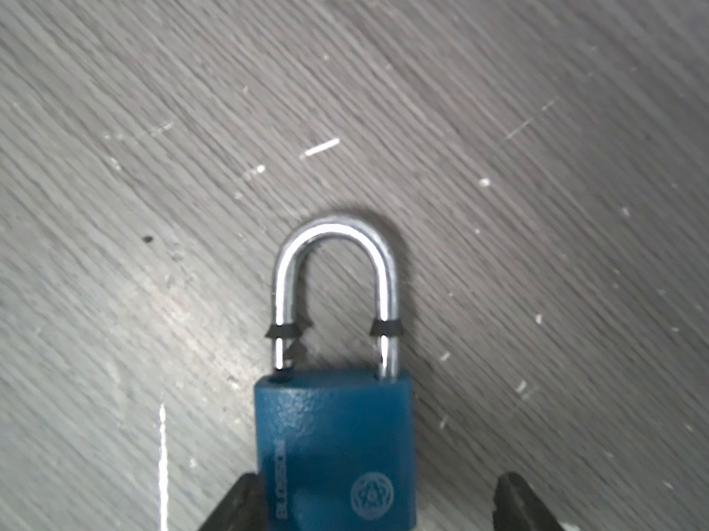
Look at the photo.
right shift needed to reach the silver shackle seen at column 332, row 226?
no

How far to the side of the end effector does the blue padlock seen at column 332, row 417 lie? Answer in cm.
About 1.0 centimeters to the left, I think.

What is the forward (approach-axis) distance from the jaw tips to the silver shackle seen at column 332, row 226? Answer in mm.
Around 34 millimeters forward.

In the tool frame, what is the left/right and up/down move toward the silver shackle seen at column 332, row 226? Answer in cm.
It's 1.1 centimeters to the left and 4.6 centimeters up in the gripper's frame.

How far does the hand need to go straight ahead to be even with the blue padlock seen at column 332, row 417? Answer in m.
0.008 meters more.

